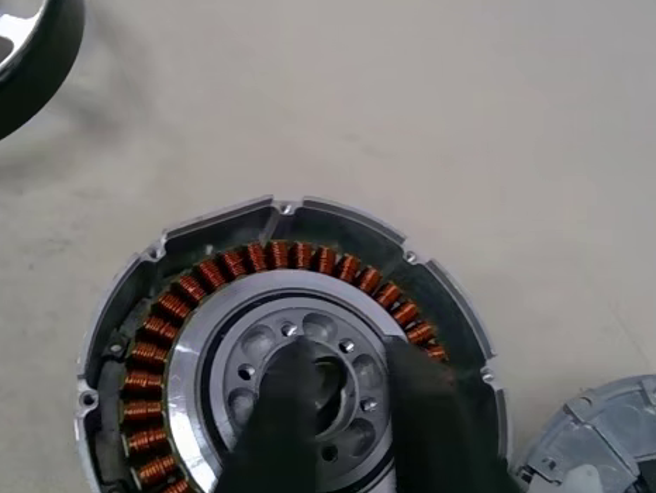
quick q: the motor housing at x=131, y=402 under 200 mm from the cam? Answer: yes
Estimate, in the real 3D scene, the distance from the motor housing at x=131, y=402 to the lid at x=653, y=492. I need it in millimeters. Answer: 110 mm
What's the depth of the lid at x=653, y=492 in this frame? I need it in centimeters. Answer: 12.0 cm
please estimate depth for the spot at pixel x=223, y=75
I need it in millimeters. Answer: 174 mm
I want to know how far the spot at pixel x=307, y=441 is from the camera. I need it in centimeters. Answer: 6.8 cm
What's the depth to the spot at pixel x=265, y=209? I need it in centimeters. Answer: 12.7 cm
